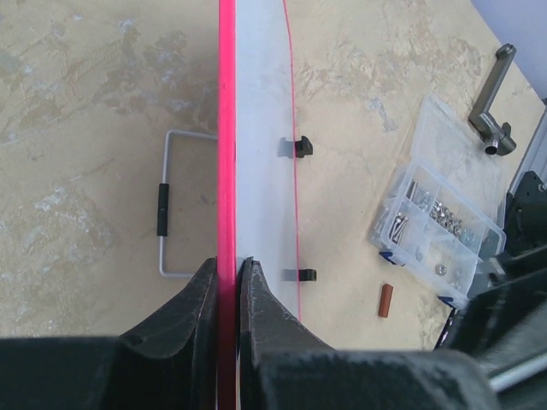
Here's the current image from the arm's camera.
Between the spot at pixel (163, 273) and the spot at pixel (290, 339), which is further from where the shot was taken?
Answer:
The spot at pixel (163, 273).
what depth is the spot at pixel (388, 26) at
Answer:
57.4 cm.
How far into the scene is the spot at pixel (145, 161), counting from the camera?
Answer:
37.2 cm.
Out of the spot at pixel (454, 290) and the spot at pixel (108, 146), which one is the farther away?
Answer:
The spot at pixel (454, 290).
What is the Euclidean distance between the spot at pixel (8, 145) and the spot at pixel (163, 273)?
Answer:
18.4 cm.
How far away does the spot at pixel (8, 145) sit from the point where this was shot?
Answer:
31.7 cm.
